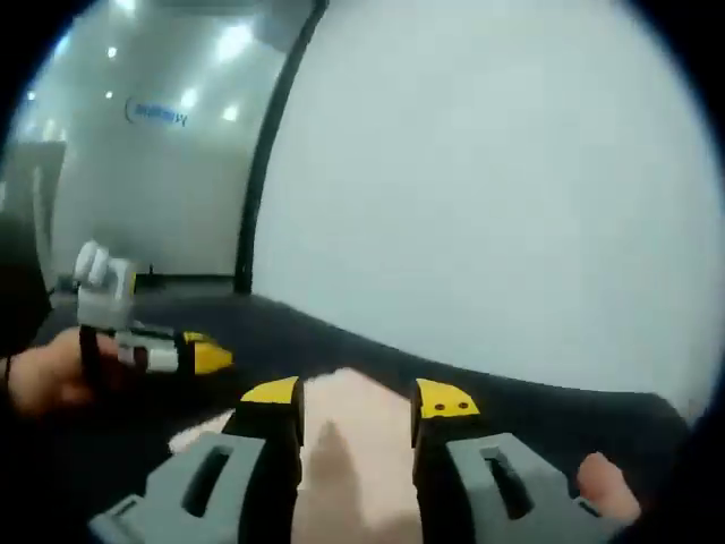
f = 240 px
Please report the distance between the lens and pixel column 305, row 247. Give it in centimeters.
about 64.6 centimeters
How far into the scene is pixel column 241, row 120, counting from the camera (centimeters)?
about 68.2 centimeters
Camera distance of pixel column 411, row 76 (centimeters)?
about 44.9 centimeters
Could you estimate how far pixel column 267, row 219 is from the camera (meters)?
about 0.761 meters
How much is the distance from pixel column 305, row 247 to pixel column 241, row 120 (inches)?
about 22.7 inches
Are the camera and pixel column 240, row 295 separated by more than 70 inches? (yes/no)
no
